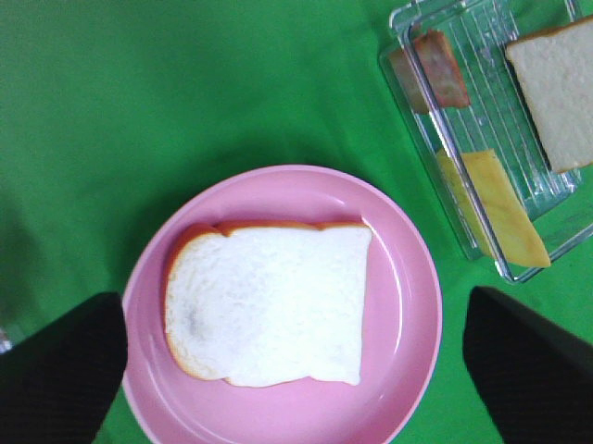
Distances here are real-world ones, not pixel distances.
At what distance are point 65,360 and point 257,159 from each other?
0.732ft

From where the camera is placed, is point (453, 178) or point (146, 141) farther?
point (453, 178)

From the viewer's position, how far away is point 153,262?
26.5cm

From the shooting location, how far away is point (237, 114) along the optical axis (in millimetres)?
299

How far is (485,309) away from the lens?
110 mm

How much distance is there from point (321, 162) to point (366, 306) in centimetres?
10.8

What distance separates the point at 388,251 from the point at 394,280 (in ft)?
0.075

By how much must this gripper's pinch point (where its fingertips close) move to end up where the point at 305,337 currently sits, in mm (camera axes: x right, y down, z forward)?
(7, 55, 172)

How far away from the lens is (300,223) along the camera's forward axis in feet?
0.986

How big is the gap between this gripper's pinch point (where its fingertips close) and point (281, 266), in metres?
0.166

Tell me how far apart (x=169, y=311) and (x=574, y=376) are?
23.0 cm

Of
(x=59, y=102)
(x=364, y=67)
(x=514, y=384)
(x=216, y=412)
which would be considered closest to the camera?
(x=514, y=384)

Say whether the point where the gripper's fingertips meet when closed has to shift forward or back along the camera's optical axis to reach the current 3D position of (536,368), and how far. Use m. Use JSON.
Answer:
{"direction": "back", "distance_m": 0.030}

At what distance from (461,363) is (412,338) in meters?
0.064

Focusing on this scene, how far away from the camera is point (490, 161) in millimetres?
269

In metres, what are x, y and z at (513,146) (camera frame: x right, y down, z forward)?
(0.172, -0.043, 0.362)

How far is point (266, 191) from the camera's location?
0.957ft

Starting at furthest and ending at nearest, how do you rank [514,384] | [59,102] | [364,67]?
[364,67] > [59,102] > [514,384]

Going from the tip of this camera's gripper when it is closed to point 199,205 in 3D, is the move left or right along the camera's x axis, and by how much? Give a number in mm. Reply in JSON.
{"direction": "left", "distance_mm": 56}

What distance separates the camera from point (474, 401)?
364mm

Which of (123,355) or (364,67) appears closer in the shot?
(123,355)

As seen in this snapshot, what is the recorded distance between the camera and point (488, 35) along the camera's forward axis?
34.9 centimetres

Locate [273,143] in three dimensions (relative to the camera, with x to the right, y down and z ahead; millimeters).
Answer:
(-14, -39, 308)

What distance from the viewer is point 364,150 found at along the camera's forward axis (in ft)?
1.073

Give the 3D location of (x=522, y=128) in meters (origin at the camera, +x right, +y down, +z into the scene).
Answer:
(0.179, -0.058, 0.363)

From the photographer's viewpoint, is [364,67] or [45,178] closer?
[45,178]

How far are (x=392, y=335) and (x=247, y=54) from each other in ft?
0.721
